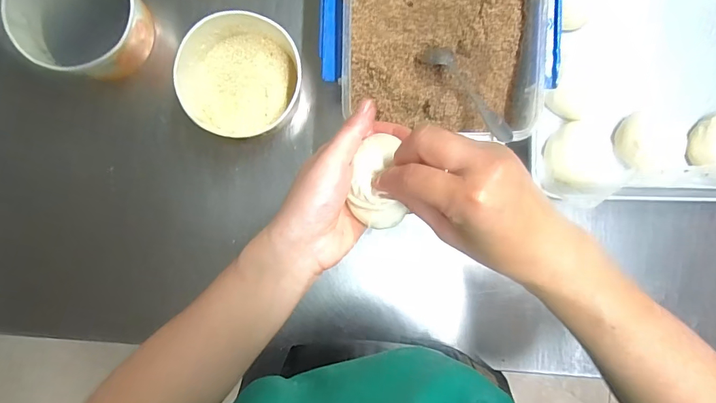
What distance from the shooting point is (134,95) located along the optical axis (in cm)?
48.1

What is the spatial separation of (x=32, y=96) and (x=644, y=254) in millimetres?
767

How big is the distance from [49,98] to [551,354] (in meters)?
0.676

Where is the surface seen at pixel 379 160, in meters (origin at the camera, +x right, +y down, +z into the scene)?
(0.015, -0.029, 0.290)

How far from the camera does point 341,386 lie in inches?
11.82

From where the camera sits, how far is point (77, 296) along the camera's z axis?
0.489m

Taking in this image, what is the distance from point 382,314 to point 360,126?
0.933 ft

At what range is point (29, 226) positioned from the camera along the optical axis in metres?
0.499

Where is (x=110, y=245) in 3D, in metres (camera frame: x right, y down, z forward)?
(-0.303, 0.053, 0.500)

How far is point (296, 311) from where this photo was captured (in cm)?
49.4

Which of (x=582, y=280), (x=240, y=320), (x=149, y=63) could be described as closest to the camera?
(x=582, y=280)

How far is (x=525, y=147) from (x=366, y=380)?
0.311 meters

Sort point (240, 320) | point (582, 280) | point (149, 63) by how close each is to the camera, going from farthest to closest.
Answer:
point (149, 63)
point (240, 320)
point (582, 280)

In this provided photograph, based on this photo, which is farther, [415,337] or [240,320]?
[415,337]

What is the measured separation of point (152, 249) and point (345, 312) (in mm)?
248

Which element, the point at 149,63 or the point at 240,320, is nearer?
the point at 240,320

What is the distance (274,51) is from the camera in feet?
1.544

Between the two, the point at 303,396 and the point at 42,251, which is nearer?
the point at 303,396

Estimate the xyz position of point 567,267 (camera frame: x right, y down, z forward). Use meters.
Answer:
(0.129, 0.041, 0.252)

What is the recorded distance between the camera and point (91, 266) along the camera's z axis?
0.498 meters

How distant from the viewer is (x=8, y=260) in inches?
19.39

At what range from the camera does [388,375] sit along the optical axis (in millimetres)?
301

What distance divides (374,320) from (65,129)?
441mm
